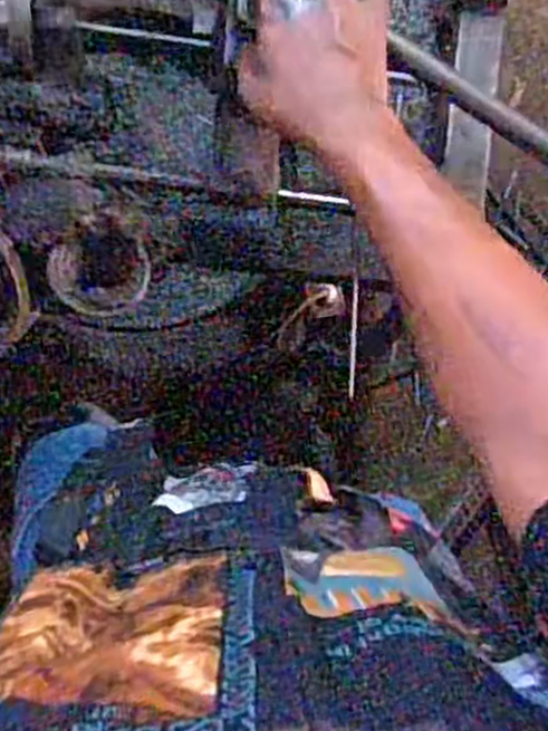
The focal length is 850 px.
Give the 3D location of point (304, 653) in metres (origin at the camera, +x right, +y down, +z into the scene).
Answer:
(0.011, 0.107, 0.319)

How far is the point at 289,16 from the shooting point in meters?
0.510

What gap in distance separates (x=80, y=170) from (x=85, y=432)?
0.740 ft

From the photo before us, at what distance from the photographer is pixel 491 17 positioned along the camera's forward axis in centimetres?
72.3

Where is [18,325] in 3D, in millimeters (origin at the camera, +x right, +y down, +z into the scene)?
(-220, -35, 739)

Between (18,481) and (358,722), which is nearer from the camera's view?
(358,722)

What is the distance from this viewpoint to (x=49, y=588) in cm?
39.4

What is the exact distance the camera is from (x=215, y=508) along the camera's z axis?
536 millimetres

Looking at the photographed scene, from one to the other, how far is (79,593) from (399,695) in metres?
0.174

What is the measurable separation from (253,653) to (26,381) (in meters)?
0.478

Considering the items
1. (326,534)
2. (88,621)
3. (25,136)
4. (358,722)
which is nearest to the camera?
(358,722)

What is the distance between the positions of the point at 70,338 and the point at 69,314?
2.2 cm

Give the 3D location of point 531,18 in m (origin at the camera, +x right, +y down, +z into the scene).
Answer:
(0.470, -0.633, 1.511)

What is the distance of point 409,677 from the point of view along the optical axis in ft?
0.969

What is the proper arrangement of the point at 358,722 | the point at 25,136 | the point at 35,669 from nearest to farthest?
the point at 358,722 < the point at 35,669 < the point at 25,136

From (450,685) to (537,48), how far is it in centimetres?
147.1

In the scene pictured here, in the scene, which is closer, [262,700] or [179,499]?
[262,700]

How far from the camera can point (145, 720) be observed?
0.280 m

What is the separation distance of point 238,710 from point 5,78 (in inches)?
22.30

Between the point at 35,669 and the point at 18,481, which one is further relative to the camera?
the point at 18,481

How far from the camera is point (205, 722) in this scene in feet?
0.912

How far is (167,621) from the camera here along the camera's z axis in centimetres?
35.5

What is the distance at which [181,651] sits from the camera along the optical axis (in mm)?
330
